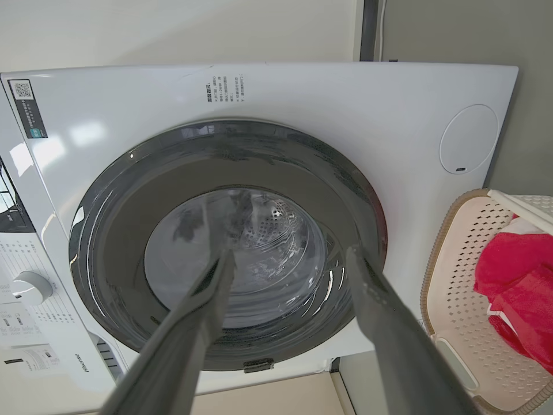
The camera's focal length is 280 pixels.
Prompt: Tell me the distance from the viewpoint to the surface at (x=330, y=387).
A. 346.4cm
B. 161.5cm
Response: B.

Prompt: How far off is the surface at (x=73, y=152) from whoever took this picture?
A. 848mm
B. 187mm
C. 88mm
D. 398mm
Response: D.

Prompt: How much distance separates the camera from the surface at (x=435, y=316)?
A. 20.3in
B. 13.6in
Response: A.

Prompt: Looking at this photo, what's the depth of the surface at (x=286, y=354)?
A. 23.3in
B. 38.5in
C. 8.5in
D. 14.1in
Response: A.

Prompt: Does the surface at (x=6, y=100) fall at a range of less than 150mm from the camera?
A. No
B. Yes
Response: A.

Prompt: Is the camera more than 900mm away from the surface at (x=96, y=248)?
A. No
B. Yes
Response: A.

